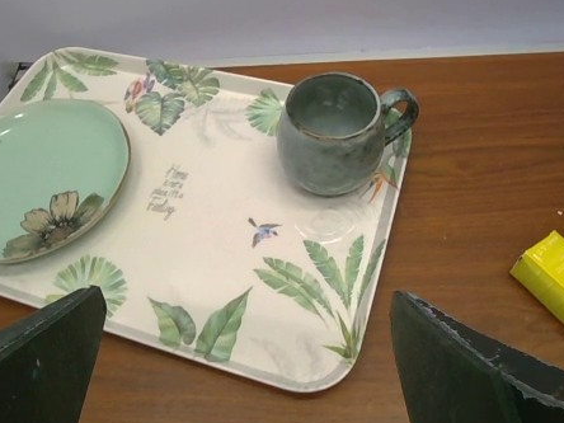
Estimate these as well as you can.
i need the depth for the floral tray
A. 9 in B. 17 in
B
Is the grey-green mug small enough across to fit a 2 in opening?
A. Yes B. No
B
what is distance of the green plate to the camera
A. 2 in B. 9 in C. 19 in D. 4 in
C
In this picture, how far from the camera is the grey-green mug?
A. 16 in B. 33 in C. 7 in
A
